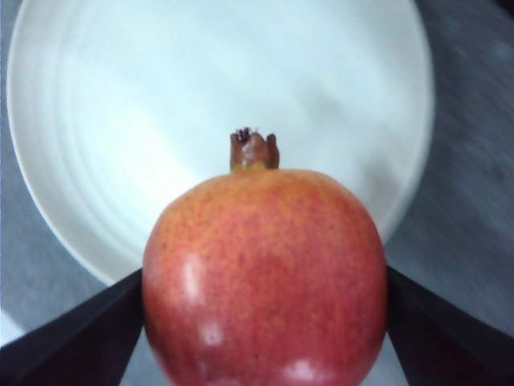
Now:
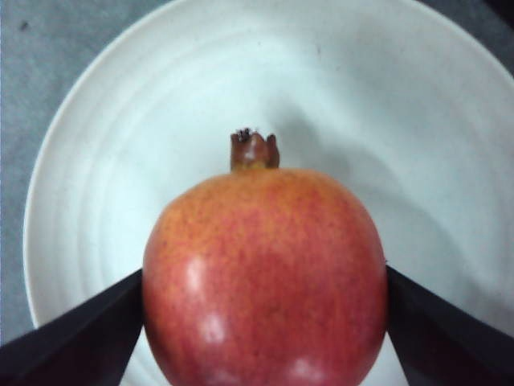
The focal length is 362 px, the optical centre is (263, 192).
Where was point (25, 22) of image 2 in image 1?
out of view
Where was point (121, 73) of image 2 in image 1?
out of view
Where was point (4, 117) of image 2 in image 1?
out of view
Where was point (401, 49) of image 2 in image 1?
out of view
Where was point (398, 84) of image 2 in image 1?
out of view
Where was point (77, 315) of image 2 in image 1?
on the gripper
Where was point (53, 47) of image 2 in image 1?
out of view
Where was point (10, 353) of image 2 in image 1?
on the gripper
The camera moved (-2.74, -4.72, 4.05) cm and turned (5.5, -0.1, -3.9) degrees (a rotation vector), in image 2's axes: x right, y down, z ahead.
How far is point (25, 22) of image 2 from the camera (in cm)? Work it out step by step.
In image 1: out of view, so can't triangulate
Depth ~ 17.0 cm
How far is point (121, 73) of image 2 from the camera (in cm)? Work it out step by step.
In image 1: out of view, so can't triangulate
Depth ~ 14.6 cm
